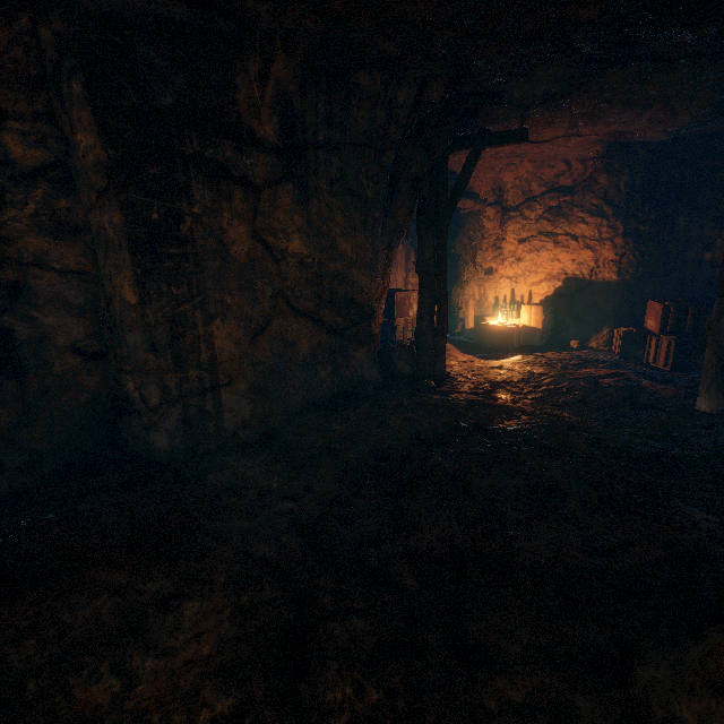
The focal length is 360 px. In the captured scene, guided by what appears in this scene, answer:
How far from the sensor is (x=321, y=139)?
4984mm

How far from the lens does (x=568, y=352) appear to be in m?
8.60

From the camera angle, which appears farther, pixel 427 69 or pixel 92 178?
pixel 427 69

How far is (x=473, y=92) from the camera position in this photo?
509 cm

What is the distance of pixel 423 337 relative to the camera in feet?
22.4

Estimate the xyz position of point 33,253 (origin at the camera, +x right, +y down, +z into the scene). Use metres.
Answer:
(-3.85, -1.26, 4.24)

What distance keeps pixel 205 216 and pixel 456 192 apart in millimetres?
4282

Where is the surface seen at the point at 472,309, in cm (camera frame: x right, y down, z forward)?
(338, -161, 1108)

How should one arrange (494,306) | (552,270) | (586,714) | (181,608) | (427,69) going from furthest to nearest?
(494,306)
(552,270)
(427,69)
(181,608)
(586,714)

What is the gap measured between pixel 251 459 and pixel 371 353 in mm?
3410

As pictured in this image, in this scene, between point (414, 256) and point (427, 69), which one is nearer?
point (427, 69)

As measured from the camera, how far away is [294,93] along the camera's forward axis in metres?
4.43

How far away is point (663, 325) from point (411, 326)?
5.47 meters

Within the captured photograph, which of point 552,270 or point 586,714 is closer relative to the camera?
point 586,714

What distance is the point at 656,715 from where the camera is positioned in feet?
5.53

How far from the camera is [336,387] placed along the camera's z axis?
6.68 meters

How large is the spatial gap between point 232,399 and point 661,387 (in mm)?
6783

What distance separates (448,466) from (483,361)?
17.2 ft

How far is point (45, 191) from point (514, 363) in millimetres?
7970

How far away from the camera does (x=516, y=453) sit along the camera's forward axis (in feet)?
13.4

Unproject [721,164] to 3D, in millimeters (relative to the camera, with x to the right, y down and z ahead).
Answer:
(7201, -3958, 7258)

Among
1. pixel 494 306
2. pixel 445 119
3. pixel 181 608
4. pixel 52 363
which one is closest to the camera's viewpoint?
pixel 181 608

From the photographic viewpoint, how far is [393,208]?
6.20 m
